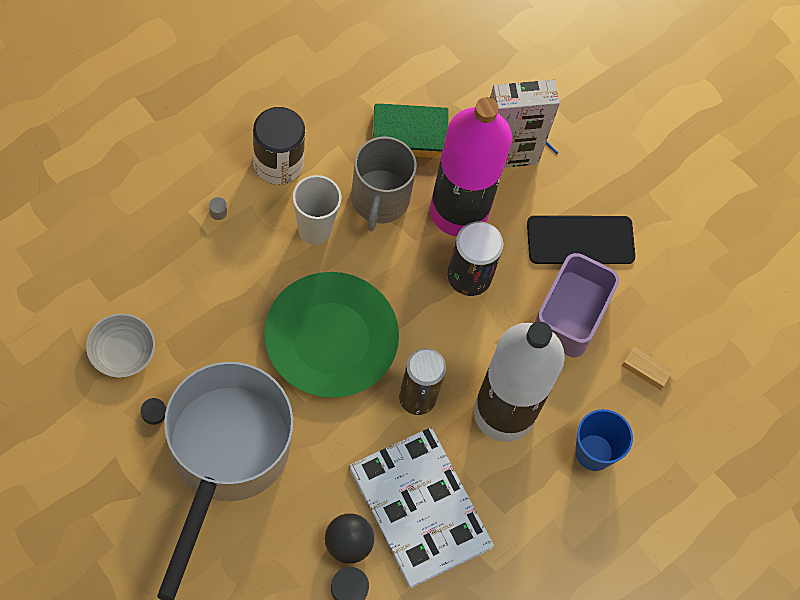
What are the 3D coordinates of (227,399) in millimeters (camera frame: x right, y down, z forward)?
(-240, 138, 2226)

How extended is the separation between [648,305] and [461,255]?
1.025 feet

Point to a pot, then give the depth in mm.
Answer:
(223, 444), 2201 mm

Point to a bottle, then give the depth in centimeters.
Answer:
(518, 381), 202.3 centimeters

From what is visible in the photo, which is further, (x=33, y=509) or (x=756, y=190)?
(x=756, y=190)

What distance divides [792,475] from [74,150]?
1.14 m

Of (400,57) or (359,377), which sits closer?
(359,377)

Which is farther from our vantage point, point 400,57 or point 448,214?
point 400,57

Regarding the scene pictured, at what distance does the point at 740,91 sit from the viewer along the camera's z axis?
2488 mm

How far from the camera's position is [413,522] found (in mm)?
2169

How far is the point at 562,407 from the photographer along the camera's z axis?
7.436ft

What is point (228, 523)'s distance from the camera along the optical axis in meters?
2.16

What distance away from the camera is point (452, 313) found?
90.84 inches

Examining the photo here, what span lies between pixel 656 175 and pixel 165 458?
848mm

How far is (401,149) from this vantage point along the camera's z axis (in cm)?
230.2

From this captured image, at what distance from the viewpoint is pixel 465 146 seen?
2128 millimetres

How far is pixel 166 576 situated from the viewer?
2.01m

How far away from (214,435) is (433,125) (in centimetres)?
57.3

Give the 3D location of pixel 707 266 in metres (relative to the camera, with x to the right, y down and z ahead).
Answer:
(0.455, -0.050, 2.369)
